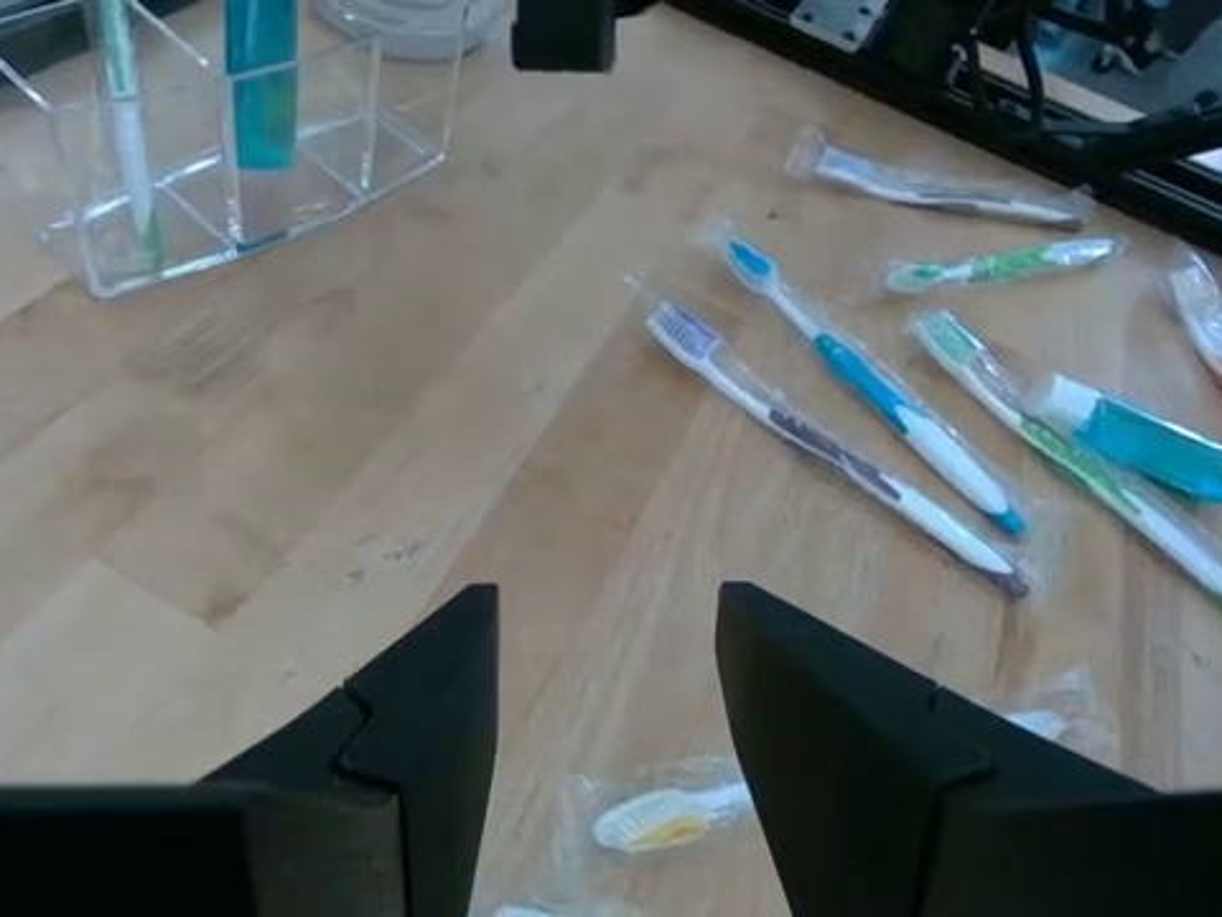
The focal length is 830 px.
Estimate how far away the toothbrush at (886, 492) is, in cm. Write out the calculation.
Actual span: about 18.7 cm
Opposite edges: (652, 312), (1021, 597)
Span in the image = sqrt((1021 - 652)^2 + (597 - 312)^2) = 466 px
Distance = focal length * actual span / span in the image = 830 * 18.7 / 466 = 33.3 cm
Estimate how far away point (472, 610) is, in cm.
9.5
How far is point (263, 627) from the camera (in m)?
0.247
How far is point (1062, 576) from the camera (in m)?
0.326
